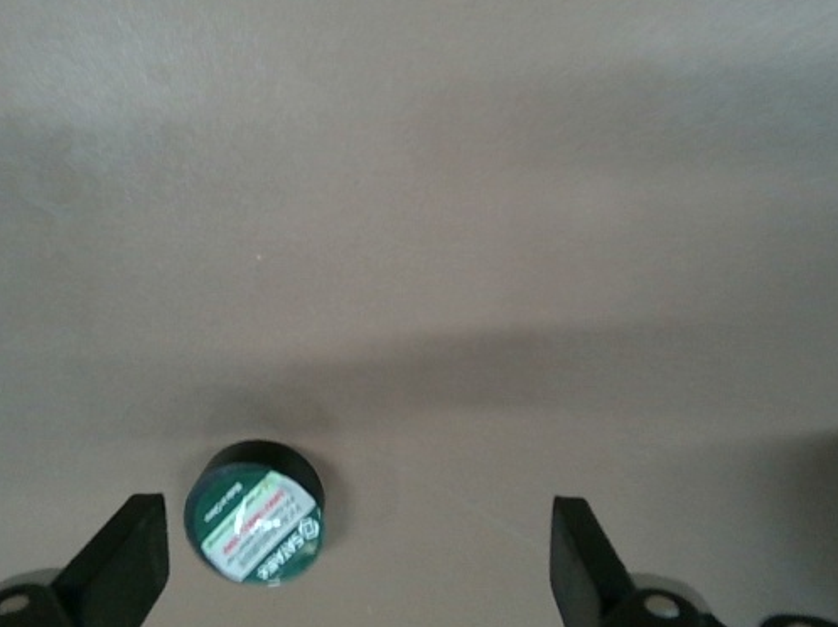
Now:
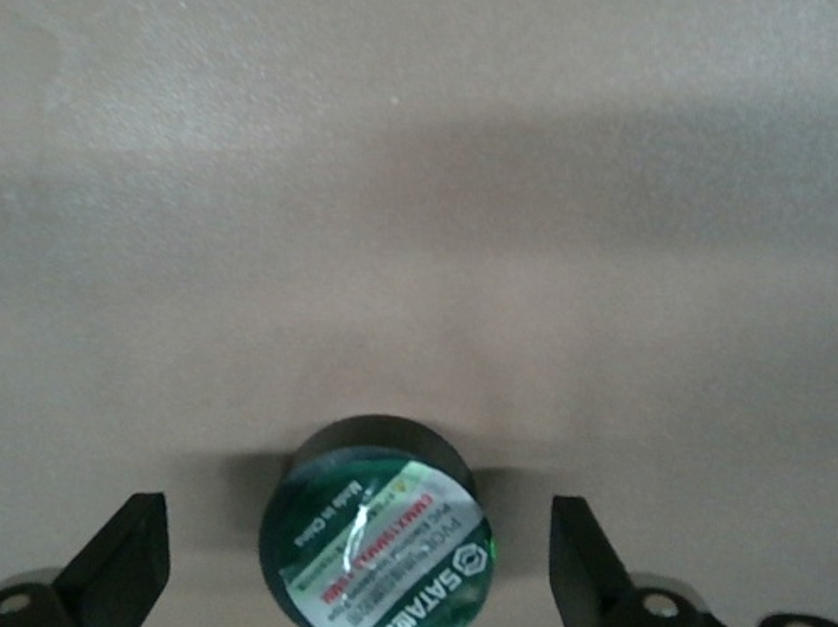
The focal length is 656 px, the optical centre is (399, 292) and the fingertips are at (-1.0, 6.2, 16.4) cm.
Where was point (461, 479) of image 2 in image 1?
[304, 481]
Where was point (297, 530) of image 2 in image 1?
[206, 510]
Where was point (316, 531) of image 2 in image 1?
[216, 512]
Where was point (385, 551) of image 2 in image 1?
[258, 523]
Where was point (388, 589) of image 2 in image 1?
[261, 546]
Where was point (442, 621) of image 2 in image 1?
[294, 565]
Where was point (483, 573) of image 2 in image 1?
[317, 538]
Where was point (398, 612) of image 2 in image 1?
[268, 561]
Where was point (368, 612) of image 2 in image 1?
[250, 560]
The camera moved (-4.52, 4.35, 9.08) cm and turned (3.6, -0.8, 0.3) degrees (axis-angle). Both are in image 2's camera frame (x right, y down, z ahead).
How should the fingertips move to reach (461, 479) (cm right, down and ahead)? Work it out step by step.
In image 1: (304, 481)
Lens distortion: small
Corrected for the turn = (304, 481) rotated by (-3.6, 0.8, -0.3) degrees = (313, 527)
Shift in x = 313 - 461 = -148 px
Pixels from centre = 313 - 399 = -86 px
Depth = (focal length * move right - pixels from centre * move ahead) / shift = (656 * (-4.52) - (-86) * 9.08) / (-148) = (-2965.12 - (-780.88)) / (-148) = -2184.24 / (-148) = 14.8 cm
Right of the camera = (x - centre x) * depth / focal length = (461 - 399) * 14.8 / 656 = 1.4 cm
Down from the camera = (y - centre y) * depth / focal length = (479 - 292) * 14.8 / 656 = 4.2 cm
From the fingertips = (right, down, depth) - fingertips = (1.4, 4.2, 14.8) - (-1.0, 6.2, 16.4) = (2.4, -2.0, -1.6) cm
Is that point where the fingertips would close? no
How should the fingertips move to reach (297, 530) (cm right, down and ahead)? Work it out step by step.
In image 1: (206, 510)
Lens distortion: small
Corrected for the turn = (206, 510) rotated by (-3.6, 0.8, -0.3) degrees = (213, 557)
Shift in x = 213 - 297 = -84 px
Pixels from centre = 213 - 399 = -186 px
Depth = (focal length * move right - pixels from centre * move ahead) / shift = (656 * (-4.52) - (-186) * 9.08) / (-84) = (-2965.12 - (-1688.88)) / (-84) = -1276.24 / (-84) = 15.2 cm
Right of the camera = (x - centre x) * depth / focal length = (297 - 399) * 15.2 / 656 = -2.4 cm
Down from the camera = (y - centre y) * depth / focal length = (530 - 292) * 15.2 / 656 = 5.5 cm
From the fingertips = (right, down, depth) - fingertips = (-2.4, 5.5, 15.2) - (-1.0, 6.2, 16.4) = (-1.4, -0.7, -1.2) cm
Is that point where the fingertips would close? yes
